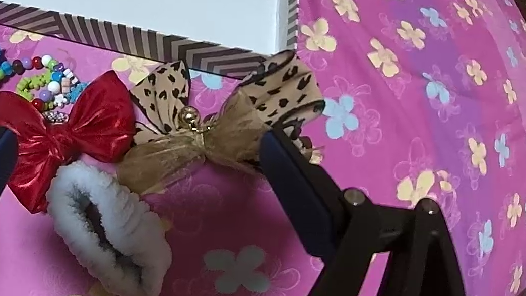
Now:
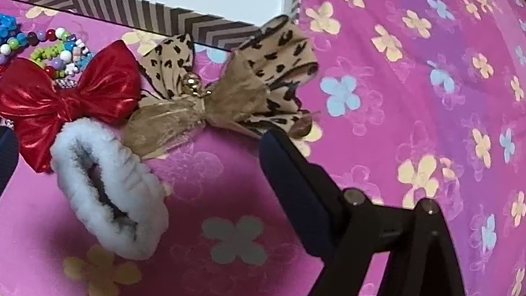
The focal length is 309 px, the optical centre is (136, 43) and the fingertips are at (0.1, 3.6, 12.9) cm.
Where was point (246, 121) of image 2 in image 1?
[249, 160]
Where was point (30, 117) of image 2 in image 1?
[21, 155]
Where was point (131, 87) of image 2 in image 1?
[124, 123]
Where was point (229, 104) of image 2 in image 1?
[231, 141]
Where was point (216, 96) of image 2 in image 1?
[216, 133]
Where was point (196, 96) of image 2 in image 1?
[195, 131]
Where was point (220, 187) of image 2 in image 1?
[220, 217]
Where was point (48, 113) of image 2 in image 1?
[39, 151]
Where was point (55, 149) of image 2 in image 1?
[50, 195]
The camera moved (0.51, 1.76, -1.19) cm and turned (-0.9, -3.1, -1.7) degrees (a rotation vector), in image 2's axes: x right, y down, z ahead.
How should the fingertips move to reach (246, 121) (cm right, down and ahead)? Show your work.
Same point in image 1: (249, 160)
Lens distortion: too large to triangulate
Depth by eye ~ 14.8 cm
Right of the camera ~ 5.7 cm
Down from the camera ~ 4.0 cm
Offset = (right, down, depth) - fingertips = (5.7, 4.0, 14.8) - (0.1, 3.6, 12.9) = (5.6, 0.4, 1.9) cm
Between the fingers? no
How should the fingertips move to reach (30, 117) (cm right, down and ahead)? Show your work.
Same point in image 1: (21, 155)
Lens distortion: too large to triangulate
Depth by eye ~ 19.9 cm
Right of the camera ~ -7.2 cm
Down from the camera ~ 5.1 cm
Offset = (right, down, depth) - fingertips = (-7.2, 5.1, 19.9) - (0.1, 3.6, 12.9) = (-7.3, 1.5, 7.0) cm
Between the fingers? no
